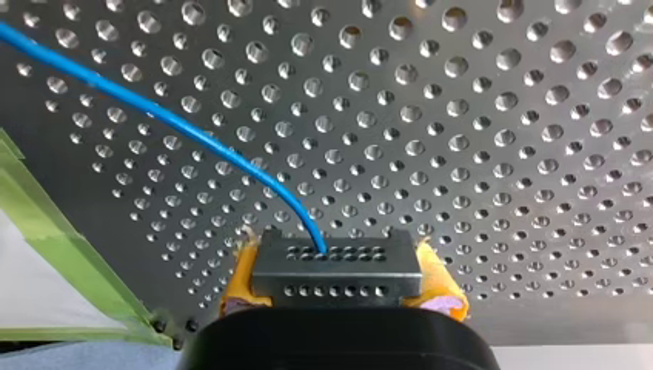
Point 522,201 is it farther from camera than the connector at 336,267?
yes

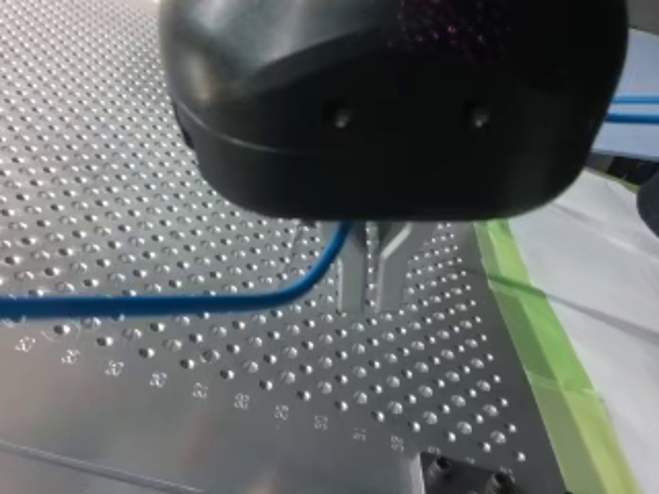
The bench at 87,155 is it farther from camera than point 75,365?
yes

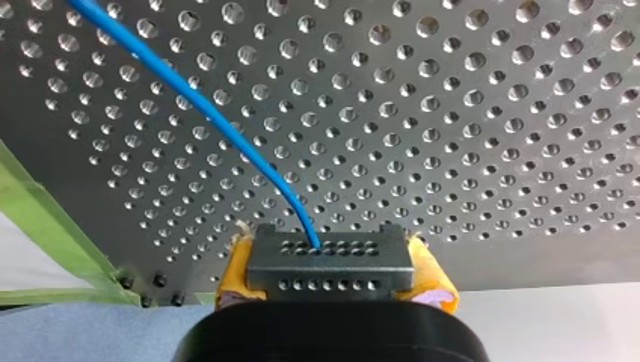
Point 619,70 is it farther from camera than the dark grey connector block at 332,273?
yes

